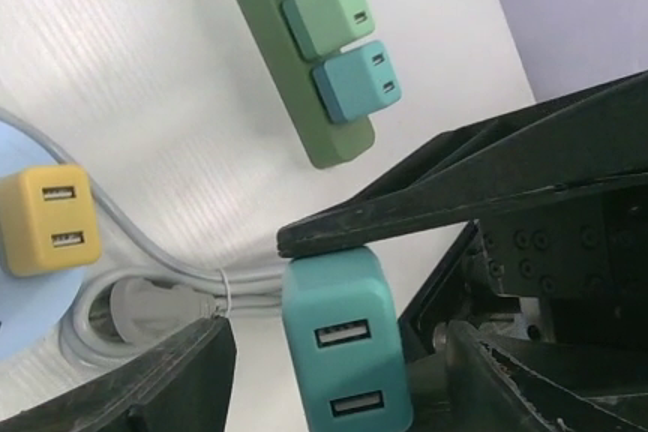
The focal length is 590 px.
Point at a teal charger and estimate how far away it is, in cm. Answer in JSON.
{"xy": [339, 318], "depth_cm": 13.1}
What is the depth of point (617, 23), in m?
0.63
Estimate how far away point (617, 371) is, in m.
0.15
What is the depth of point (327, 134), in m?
0.40
